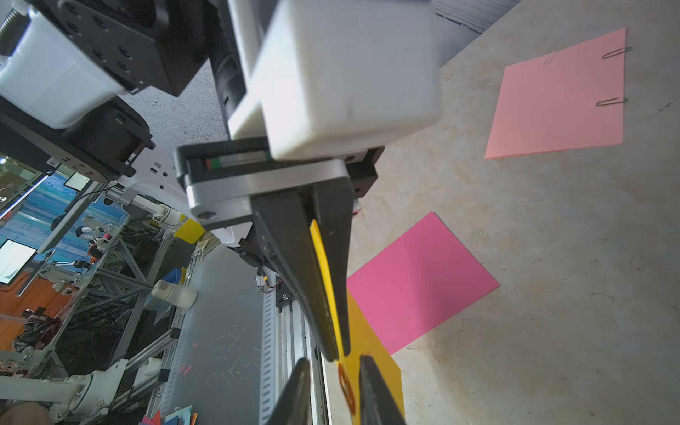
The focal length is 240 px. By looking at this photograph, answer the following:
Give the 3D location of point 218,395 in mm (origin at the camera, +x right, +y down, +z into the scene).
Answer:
(-246, 331, 501)

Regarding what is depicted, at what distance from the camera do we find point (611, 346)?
220mm

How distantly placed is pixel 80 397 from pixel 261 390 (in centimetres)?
69.5

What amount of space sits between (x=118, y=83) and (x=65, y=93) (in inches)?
3.13

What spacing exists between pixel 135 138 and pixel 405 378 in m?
0.46

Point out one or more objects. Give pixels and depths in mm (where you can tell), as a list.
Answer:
- salmon pink document (559, 96): 362 mm
- reddish paperclip (345, 386)

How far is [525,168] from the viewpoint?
0.34 m

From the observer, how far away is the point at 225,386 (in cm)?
50.0

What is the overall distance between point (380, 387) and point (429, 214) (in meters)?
0.36

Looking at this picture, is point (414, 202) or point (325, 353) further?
point (414, 202)

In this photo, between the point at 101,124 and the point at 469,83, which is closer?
the point at 101,124

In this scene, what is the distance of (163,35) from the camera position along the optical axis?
12.2cm

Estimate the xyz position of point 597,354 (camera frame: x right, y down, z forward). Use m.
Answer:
(0.245, 0.112, 0.223)

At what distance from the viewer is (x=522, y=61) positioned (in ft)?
1.42

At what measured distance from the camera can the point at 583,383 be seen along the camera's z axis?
220 mm

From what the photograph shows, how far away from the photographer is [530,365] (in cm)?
24.6

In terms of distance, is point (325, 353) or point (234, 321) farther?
point (234, 321)

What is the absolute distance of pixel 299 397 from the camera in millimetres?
71
